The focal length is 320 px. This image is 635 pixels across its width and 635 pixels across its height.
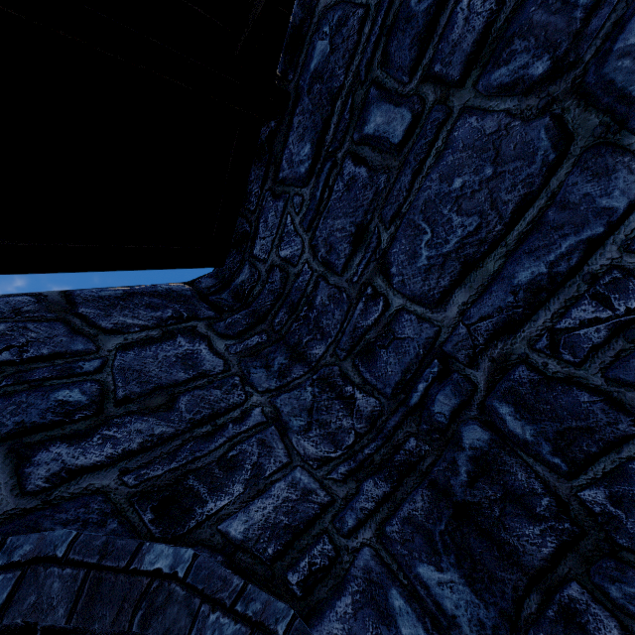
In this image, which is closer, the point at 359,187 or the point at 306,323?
the point at 359,187

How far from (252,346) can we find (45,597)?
1.95m

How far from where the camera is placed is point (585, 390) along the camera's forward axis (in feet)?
5.59

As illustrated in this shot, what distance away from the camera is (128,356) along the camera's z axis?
90.5 inches

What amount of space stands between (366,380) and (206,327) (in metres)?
1.51

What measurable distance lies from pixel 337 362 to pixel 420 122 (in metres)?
1.83

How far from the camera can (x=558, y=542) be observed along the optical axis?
188 cm

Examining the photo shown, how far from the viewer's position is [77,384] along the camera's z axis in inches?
77.7

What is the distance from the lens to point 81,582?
120cm

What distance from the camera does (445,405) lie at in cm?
221

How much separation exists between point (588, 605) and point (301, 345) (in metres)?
2.42

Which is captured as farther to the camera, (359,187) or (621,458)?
(359,187)

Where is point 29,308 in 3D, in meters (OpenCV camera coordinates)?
(-2.11, -0.07, 2.32)

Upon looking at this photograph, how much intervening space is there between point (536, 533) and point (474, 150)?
2335 mm

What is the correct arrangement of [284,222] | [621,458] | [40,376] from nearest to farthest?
[621,458], [40,376], [284,222]

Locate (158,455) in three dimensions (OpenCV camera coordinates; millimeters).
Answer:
(-902, 784, 1799)

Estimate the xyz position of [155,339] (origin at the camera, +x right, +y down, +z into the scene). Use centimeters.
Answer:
(-130, 18, 254)

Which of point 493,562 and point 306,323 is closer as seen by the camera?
point 493,562

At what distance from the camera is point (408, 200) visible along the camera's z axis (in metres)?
2.16

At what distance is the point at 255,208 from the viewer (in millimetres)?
3143

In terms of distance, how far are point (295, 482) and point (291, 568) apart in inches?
17.6

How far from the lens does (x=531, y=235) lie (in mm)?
1756

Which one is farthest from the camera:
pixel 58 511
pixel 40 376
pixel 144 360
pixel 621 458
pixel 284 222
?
pixel 284 222
